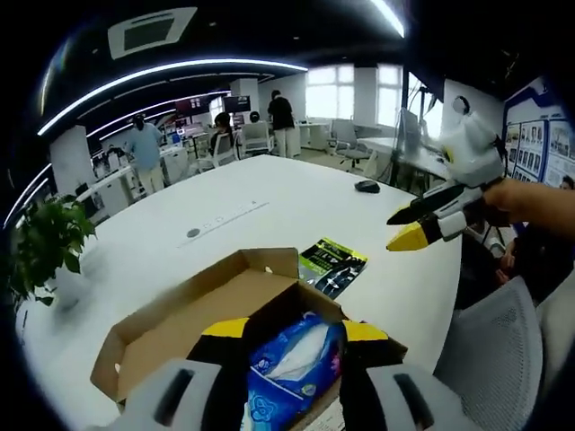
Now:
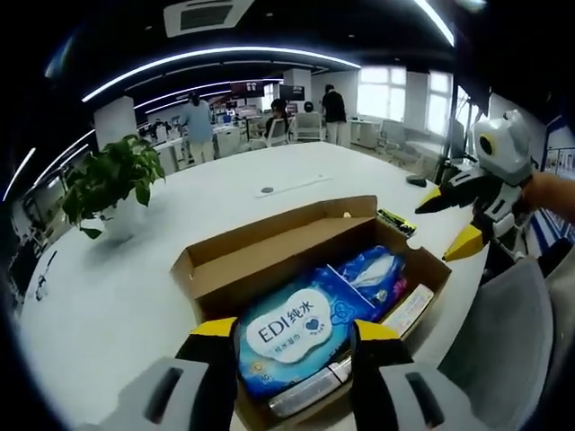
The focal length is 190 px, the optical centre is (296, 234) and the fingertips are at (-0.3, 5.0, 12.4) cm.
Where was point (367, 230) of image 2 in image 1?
[289, 295]
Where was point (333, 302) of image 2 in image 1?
[252, 396]
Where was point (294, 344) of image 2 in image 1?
out of view
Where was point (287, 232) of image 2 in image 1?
[206, 295]
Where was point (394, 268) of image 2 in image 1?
[327, 347]
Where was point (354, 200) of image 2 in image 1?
[274, 252]
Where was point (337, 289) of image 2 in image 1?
[253, 383]
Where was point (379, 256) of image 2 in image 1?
[308, 330]
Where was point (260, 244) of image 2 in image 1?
[182, 313]
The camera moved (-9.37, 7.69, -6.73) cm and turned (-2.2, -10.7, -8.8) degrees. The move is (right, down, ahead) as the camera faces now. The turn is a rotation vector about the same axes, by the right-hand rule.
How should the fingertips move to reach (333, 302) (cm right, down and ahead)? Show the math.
Match in image 1: (252, 396)
Lens distortion: too large to triangulate
Depth ≈ 22.9 cm
Right of the camera ≈ 4.7 cm
Down from the camera ≈ 8.7 cm
From the fingertips = (right, down, depth) − fingertips = (4.7, 8.7, 22.9) − (-0.3, 5.0, 12.4) = (5.0, 3.7, 10.5) cm
Would closing now pinch that exact spot? no
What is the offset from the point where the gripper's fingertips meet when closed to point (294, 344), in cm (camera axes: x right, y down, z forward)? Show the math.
Match in image 1: out of view, so can't triangulate
Depth ≈ 18.8 cm
Right of the camera ≈ -0.3 cm
Down from the camera ≈ 12.4 cm
From the fingertips = (right, down, depth) − fingertips = (-0.3, 12.4, 18.8) − (-0.3, 5.0, 12.4) = (0.0, 7.4, 6.4) cm
Would closing now pinch that exact spot? no
